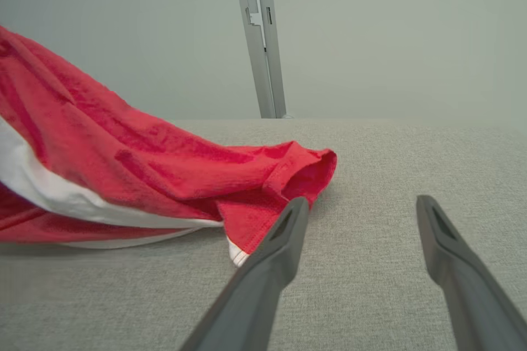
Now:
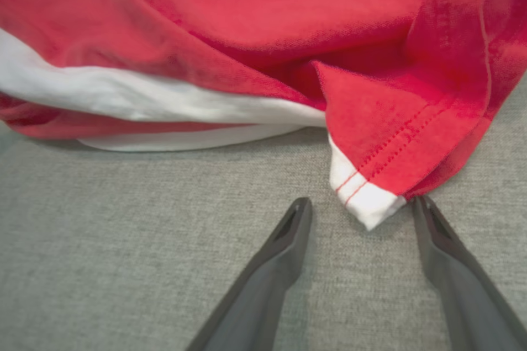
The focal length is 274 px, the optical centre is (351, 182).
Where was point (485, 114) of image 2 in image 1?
hidden
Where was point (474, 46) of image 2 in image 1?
[279, 192]
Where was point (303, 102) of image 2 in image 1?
[200, 216]
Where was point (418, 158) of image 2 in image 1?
[255, 241]
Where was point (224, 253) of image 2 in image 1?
[147, 299]
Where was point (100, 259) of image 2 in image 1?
[62, 311]
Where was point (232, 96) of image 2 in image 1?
[160, 214]
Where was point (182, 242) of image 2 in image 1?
[120, 296]
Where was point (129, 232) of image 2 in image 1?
[83, 294]
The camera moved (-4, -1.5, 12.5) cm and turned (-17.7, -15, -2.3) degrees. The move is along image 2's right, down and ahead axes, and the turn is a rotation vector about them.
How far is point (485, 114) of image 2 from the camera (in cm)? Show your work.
Same point in image 1: hidden, so can't triangulate
Estimated depth ≈ 11.1 cm
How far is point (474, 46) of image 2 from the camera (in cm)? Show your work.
Same point in image 1: (279, 192)
Lens distortion: small
With the camera's turn undone = (279, 192) rotated by (17.7, 15, 2.3) degrees = (353, 105)
Shift in x = 353 - 474 = -121 px
Pixels from centre = 353 - 351 = 2 px
Depth = (focal length * move right - pixels from centre * move ahead) / shift = (274 * (-4) - 2 * 12.5) / (-121) = (-1096 - 25) / (-121) = -1121 / (-121) = 9.3 cm
